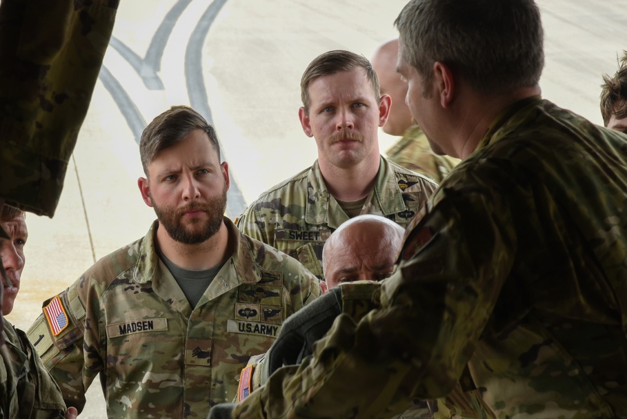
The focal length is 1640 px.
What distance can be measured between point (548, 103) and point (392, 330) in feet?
2.57

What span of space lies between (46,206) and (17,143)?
0.13m

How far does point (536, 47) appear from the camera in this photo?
3284 millimetres

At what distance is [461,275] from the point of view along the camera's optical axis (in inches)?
107

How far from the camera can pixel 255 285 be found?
632 cm

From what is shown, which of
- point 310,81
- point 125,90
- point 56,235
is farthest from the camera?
point 125,90

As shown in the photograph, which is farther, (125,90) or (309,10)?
(309,10)

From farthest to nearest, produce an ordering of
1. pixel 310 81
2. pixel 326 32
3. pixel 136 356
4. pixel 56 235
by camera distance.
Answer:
pixel 326 32 → pixel 56 235 → pixel 310 81 → pixel 136 356

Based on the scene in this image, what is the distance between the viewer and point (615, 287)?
2.86 metres

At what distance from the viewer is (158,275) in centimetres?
625

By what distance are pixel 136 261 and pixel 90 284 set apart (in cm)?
27

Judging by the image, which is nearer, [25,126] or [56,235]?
[25,126]

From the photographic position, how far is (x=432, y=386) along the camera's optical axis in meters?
2.74

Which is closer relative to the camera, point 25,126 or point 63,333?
point 25,126

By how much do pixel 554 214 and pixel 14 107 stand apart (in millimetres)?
981

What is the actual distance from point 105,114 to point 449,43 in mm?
15704

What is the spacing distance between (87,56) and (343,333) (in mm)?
739

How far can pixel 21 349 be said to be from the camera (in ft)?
15.3

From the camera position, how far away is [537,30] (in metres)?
3.28

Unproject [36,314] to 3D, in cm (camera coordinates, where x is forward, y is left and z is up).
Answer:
(1232, 207, -79)

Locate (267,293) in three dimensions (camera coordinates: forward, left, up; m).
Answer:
(6.31, 0.17, -0.32)

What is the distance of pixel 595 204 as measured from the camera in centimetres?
292

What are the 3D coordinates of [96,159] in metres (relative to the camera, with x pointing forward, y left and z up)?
(17.12, 2.26, 0.52)
